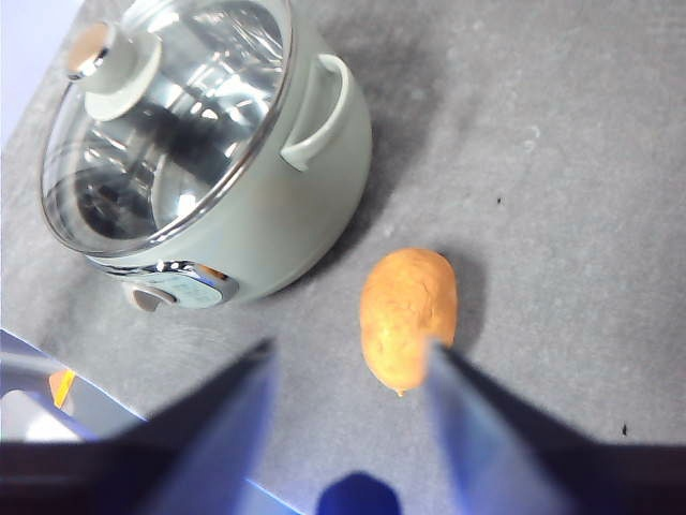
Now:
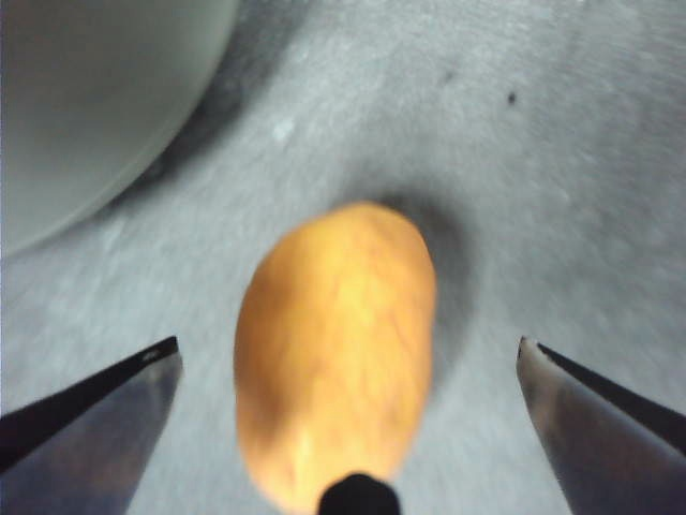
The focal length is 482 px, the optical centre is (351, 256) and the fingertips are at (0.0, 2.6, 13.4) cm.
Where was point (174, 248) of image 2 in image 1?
[338, 292]
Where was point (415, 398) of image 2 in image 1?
[435, 316]
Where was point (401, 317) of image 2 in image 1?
[426, 282]
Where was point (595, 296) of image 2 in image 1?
[552, 288]
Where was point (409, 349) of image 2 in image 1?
[430, 294]
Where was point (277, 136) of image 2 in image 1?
[386, 234]
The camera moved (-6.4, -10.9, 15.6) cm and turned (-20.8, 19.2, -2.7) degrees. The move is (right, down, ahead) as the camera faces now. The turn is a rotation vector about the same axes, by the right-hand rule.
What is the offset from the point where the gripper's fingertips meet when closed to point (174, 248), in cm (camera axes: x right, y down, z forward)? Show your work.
Match in image 1: (338, 292)
Lens distortion: small
With the camera's turn undone = (338, 292) rotated by (20.8, -19.2, 2.7) degrees = (165, 102)
Disparity in y = 102 - 248 = -146 px
Pixels from centre = 102 - 256 = -154 px
Depth = (focal length · move down - pixels from centre · move ahead) / disparity = (482 · (-10.9) - (-154) · 15.6) / (-146) = (-5253.8 - (-2402.4)) / (-146) = -2851.4 / (-146) = 19.5 cm
Right of the camera = (x - centre x) · depth / focal length = (174 - 351) · 19.5 / 482 = -7.2 cm
Down from the camera = (y - centre y) · depth / focal length = (248 - 256) · 19.5 / 482 = -0.3 cm
Offset = (right, down, depth) - fingertips = (-7.2, -0.3, 19.5) - (0.0, 2.6, 13.4) = (-7.2, -2.9, 6.1) cm
Between the fingers? no
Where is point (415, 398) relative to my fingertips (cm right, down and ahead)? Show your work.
Match in image 1: (435, 316)
Lens distortion: small
With the camera's turn undone = (435, 316) rotated by (20.8, -19.2, 2.7) degrees = (272, 137)
Disparity in y = 137 - 398 = -261 px
Pixels from centre = 137 - 256 = -119 px
Depth = (focal length · move down - pixels from centre · move ahead) / disparity = (482 · (-10.9) - (-119) · 15.6) / (-261) = (-5253.8 - (-1856.4)) / (-261) = -3397.4 / (-261) = 13.0 cm
Right of the camera = (x - centre x) · depth / focal length = (415 - 351) · 13.0 / 482 = 1.7 cm
Down from the camera = (y - centre y) · depth / focal length = (398 - 256) · 13.0 / 482 = 3.8 cm
Offset = (right, down, depth) - fingertips = (1.7, 3.8, 13.0) - (0.0, 2.6, 13.4) = (1.7, 1.2, -0.4) cm
Between the fingers? yes
